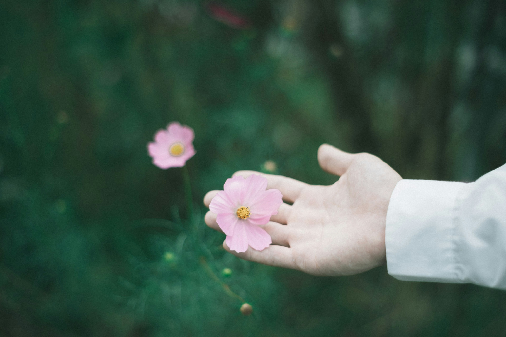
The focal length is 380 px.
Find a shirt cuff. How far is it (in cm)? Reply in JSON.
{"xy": [422, 230], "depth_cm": 33.6}
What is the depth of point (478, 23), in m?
0.49
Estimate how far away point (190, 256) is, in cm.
47.5
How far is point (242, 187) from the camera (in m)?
0.37
